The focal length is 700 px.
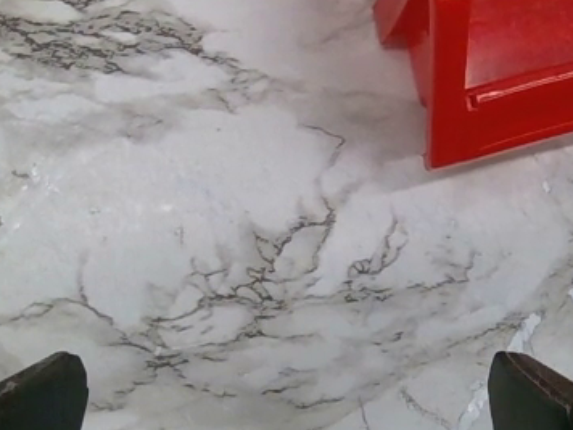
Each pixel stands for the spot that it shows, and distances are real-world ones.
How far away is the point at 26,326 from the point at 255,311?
8.2cm

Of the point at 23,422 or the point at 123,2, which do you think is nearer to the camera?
the point at 23,422

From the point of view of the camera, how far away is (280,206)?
10.15 inches

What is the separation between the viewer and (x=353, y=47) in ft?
0.857

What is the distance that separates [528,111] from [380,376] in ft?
0.353

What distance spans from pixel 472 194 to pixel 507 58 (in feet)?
0.169

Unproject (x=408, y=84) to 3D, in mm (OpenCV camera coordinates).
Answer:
(45, -48, 261)

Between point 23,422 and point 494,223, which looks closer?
point 23,422

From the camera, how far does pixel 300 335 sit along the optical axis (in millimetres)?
256

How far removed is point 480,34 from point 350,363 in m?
0.131

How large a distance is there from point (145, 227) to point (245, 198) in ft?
0.123

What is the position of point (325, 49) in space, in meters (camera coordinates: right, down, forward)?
(0.015, -0.060, 0.261)

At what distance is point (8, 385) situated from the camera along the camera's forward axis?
0.390ft

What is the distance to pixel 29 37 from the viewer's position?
258 mm

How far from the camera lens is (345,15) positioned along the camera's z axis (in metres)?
0.262

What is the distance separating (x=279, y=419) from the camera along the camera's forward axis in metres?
0.254

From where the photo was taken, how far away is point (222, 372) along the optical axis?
254 mm

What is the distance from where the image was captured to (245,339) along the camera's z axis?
25.5 centimetres

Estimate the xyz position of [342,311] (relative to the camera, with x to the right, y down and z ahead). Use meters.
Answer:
(0.021, 0.036, 0.257)

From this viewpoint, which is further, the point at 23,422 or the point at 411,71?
the point at 411,71

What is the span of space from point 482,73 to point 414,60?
0.028 metres
